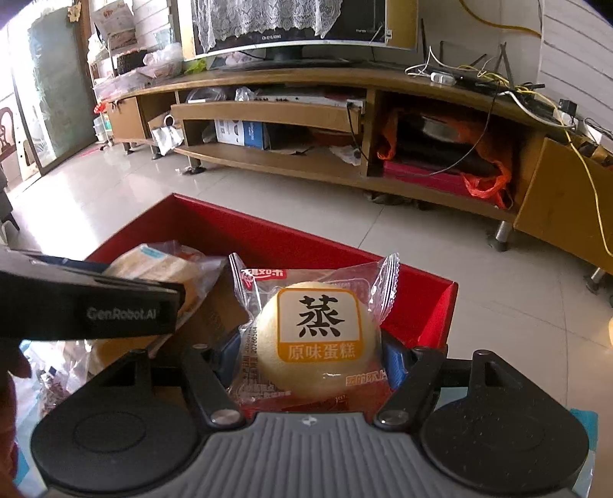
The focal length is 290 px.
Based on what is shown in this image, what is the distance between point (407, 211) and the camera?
797 mm

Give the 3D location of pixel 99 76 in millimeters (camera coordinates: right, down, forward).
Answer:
(-1491, -1347, 1261)

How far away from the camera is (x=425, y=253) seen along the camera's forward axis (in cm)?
67.8

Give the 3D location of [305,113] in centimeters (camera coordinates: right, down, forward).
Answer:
(-1.1, -36.5, 61.6)

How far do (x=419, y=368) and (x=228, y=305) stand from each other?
0.663 feet

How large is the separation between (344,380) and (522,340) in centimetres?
60.0

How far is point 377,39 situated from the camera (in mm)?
589

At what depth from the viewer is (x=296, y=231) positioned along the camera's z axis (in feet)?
0.725

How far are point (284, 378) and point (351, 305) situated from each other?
38 mm

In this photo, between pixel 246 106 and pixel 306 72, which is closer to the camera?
pixel 306 72

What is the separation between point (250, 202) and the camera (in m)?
0.866

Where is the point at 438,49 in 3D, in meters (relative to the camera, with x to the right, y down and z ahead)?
(0.417, -0.698, 0.655)

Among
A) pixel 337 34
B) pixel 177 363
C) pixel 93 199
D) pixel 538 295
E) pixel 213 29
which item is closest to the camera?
pixel 177 363

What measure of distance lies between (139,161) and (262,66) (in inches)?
36.70

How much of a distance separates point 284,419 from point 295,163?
0.806 m

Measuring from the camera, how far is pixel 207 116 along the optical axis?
0.787 metres

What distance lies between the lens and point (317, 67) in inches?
26.91

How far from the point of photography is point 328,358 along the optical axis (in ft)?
0.336

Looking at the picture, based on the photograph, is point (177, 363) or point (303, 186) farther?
point (303, 186)

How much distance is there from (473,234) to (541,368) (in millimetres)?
427

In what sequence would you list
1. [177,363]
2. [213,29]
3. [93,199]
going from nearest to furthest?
[177,363] → [213,29] → [93,199]

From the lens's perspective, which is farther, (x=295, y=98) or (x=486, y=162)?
(x=295, y=98)

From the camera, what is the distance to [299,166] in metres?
0.776
